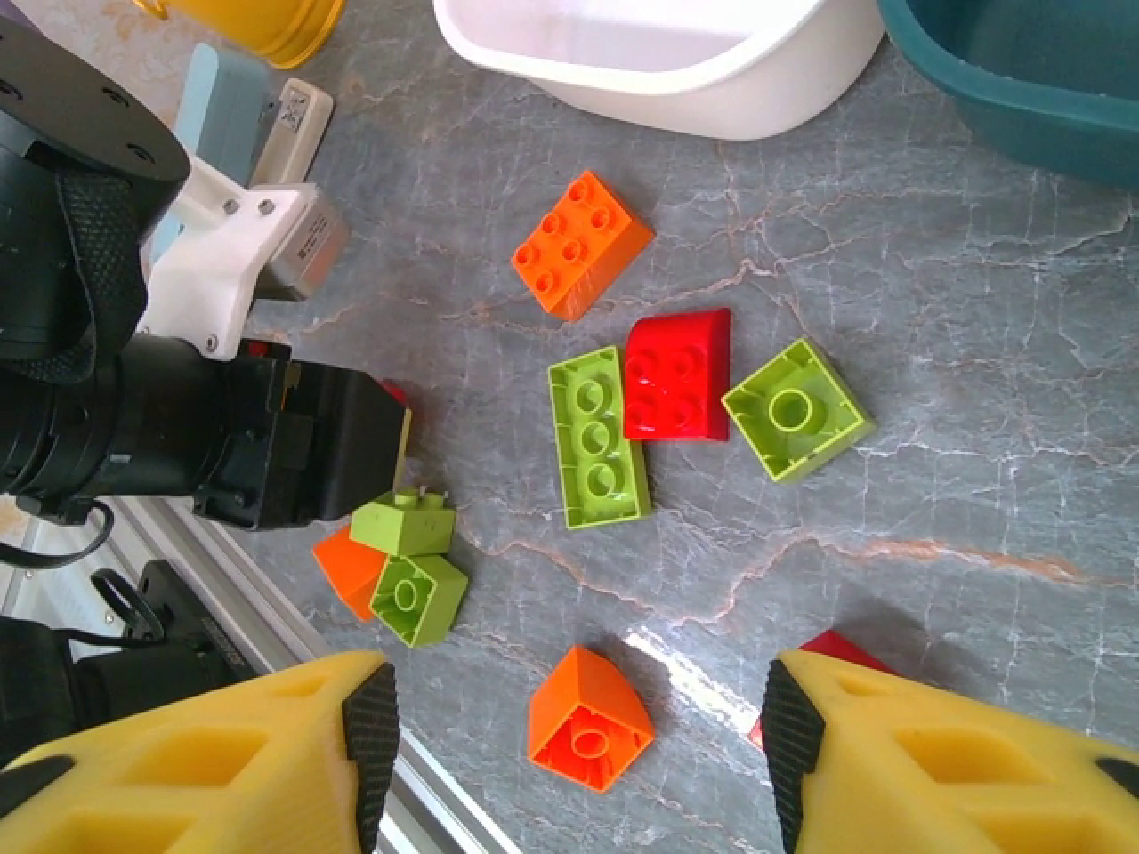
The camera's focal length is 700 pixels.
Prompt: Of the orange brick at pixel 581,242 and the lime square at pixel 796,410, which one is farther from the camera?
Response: orange brick

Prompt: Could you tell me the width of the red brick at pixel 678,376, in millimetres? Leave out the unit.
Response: 35

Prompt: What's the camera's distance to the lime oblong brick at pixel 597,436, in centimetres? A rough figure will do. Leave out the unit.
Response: 26

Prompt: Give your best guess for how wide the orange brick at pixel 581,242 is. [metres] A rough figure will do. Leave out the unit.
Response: 0.05

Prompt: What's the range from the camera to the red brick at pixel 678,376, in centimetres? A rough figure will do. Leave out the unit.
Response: 23

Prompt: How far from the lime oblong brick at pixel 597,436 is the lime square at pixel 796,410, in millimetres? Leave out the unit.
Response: 80

